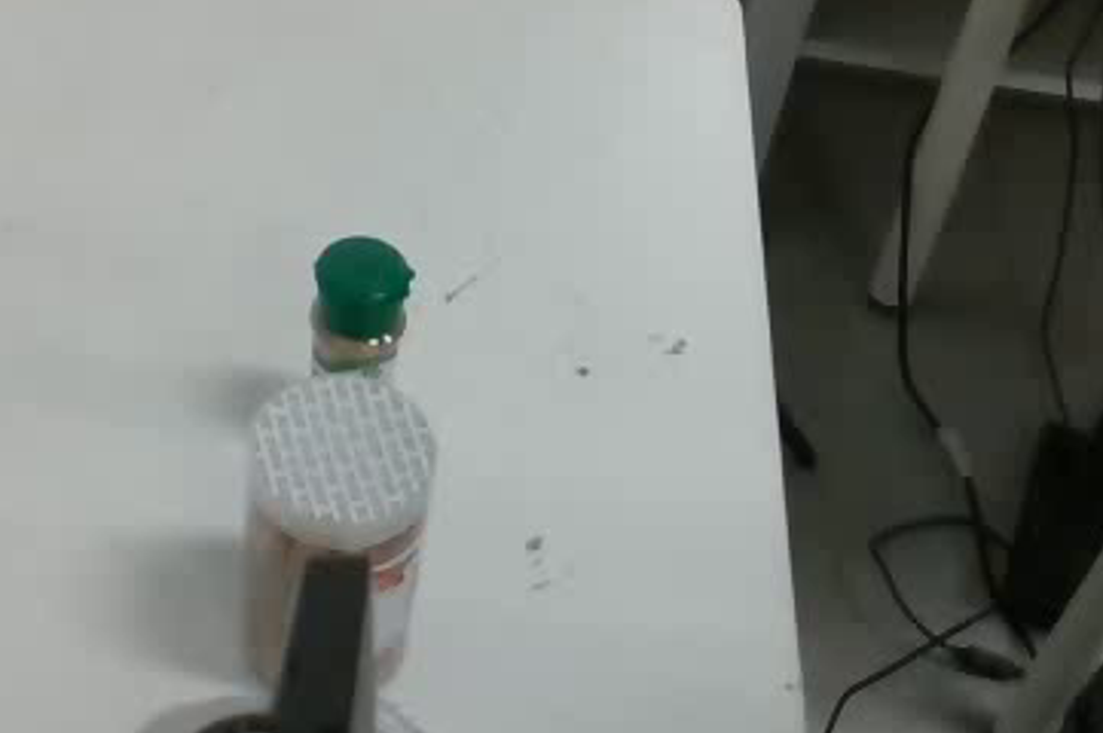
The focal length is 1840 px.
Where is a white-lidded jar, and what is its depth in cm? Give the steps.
Pixel: (343, 447)
Edges: (248, 525), (422, 532)
Span in pixels = √((422 - 248)² + (532 - 525)²) = 174 px
Actual span ≈ 6.1 cm
Distance = focal length × actual span / span in pixels = 1840 × 6.1 / 174 = 64.5 cm
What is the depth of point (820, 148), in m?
1.771
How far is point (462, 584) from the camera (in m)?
0.734
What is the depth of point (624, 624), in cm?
73.2
